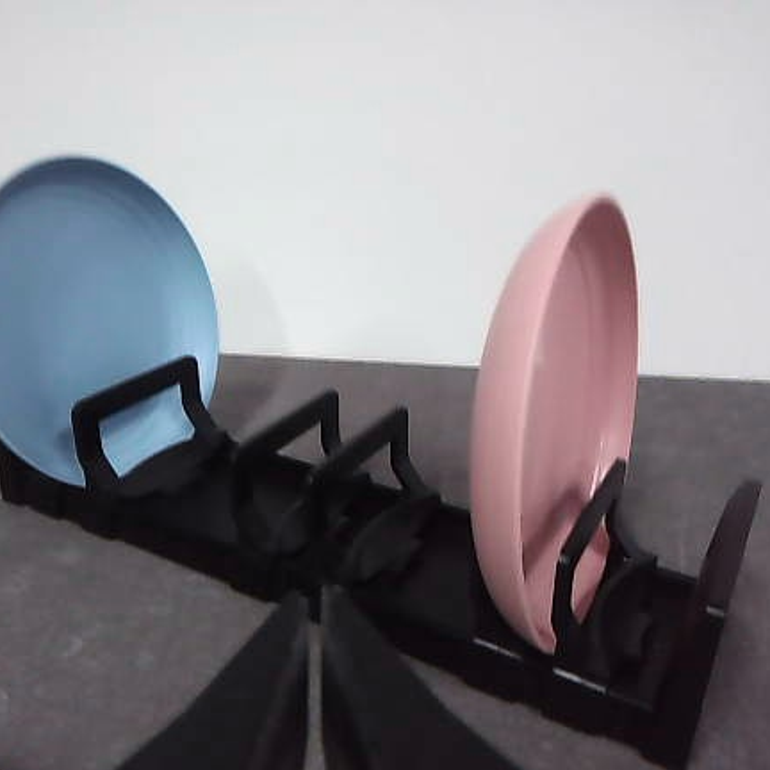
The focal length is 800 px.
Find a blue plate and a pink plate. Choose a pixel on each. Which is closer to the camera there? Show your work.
Blue plate: at (79, 286), depth ≈ 50.7 cm
Pink plate: at (555, 396), depth ≈ 40.0 cm
Comparison: 40.0 < 50.7
Closer to the camera: pink plate
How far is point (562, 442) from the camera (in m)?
0.419
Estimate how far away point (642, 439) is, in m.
0.606
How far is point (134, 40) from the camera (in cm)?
67.8
